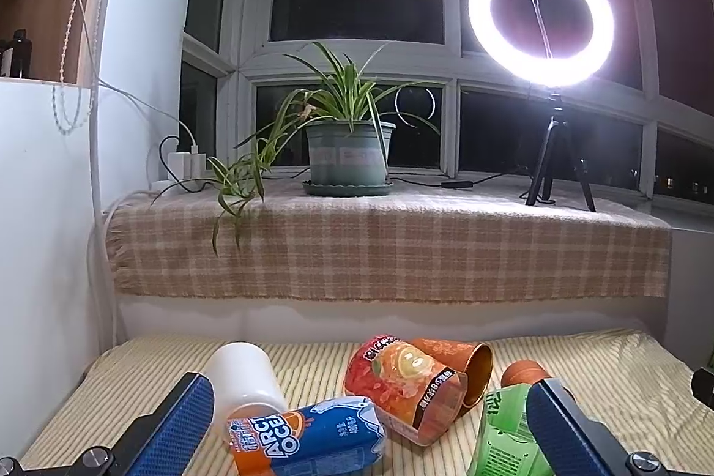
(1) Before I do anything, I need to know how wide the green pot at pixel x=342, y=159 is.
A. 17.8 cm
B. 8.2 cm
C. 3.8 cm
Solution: B
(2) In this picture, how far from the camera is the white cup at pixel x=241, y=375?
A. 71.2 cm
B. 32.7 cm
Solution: B
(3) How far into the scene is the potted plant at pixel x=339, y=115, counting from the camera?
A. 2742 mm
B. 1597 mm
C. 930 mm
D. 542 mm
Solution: D
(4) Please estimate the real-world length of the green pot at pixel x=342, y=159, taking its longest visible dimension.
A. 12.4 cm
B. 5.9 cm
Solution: A
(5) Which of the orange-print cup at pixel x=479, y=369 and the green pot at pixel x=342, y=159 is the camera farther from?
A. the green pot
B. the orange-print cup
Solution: A
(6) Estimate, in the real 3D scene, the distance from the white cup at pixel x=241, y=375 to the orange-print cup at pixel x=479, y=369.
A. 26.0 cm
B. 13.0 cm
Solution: A
